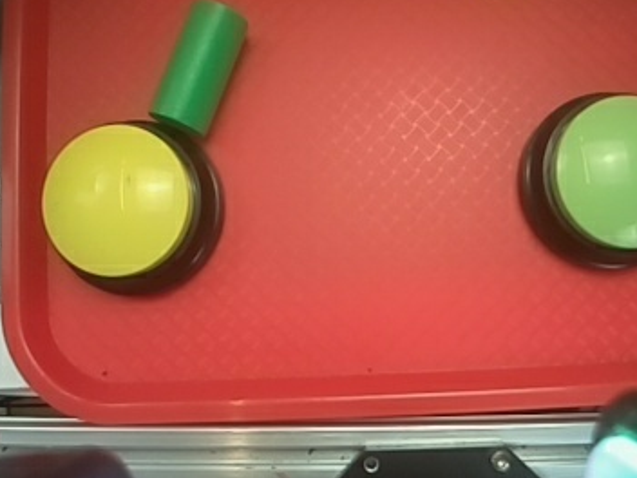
The z-distance from the camera to the point at (55,53) is 33.9cm.
Measured from the camera, the yellow button at (122,203) is 29.2cm away.
Seen from the camera, the point at (364,114) lies at a depth of 32.1cm.
The point at (362,337) is at a depth of 30.7cm.
